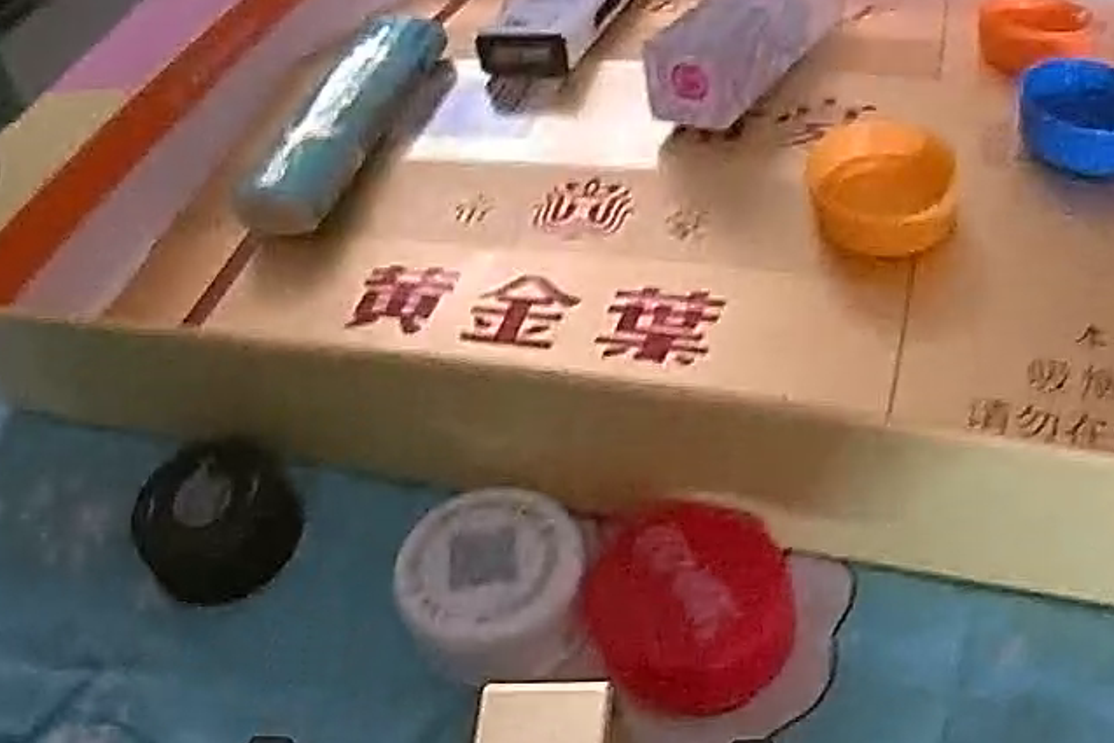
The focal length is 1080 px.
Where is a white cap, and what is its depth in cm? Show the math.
Position in the image: (490, 579)
Edge pixels: (392, 589), (581, 584)
Apparent size = √((581 - 392)² + (589 - 584)²) = 189 px
Physical size ≈ 2.8 cm
Distance from the camera = focal length · physical size / apparent size = 1080 · 2.8 / 189 = 16.0 cm
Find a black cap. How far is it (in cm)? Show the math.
Position in the image: (214, 518)
Edge pixels: (147, 567), (288, 473)
Apparent size = √((288 - 147)² + (567 - 473)²) = 169 px
Physical size ≈ 3.0 cm
Distance from the camera = focal length · physical size / apparent size = 1080 · 3.0 / 169 = 19.2 cm
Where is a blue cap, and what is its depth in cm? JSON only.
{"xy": [1088, 116], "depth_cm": 20.7}
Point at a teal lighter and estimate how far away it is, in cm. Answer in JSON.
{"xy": [341, 124], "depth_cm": 24.7}
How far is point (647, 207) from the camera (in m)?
0.22
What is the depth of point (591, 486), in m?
0.17
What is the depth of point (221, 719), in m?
0.17
